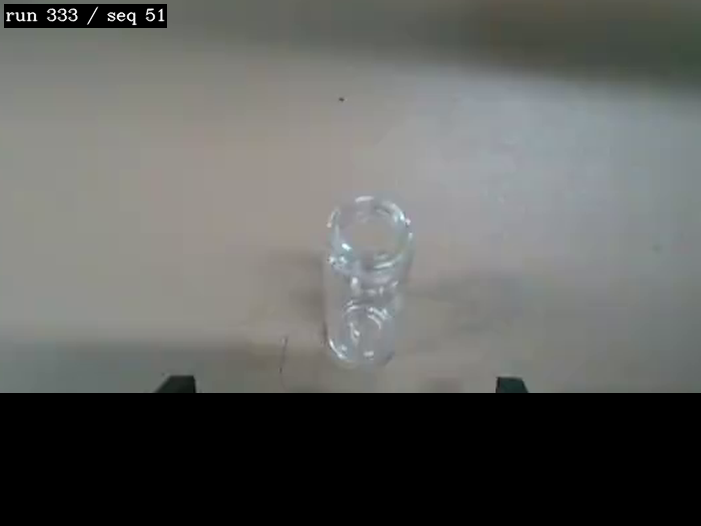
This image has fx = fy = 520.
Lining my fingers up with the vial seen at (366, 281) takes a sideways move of 0.4cm to the right.
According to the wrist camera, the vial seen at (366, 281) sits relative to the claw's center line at 2.6cm up.
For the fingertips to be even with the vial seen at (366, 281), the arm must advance 2.6cm.
